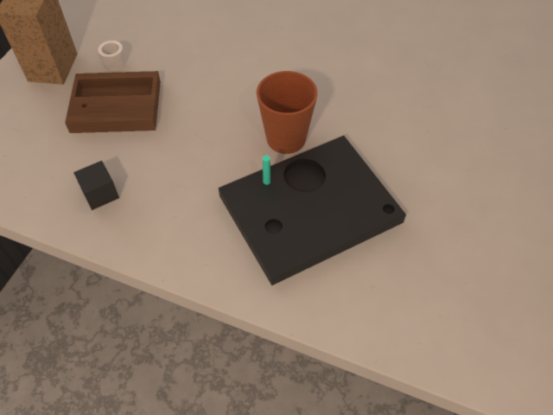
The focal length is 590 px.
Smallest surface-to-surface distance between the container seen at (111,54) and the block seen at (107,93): 0.9 inches
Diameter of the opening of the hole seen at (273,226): 0.8 inches
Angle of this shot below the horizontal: 56 deg
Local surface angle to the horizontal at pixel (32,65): 90 deg
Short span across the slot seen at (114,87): 1.3 inches
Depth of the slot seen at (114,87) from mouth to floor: 0.6 inches
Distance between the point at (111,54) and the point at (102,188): 8.8 inches
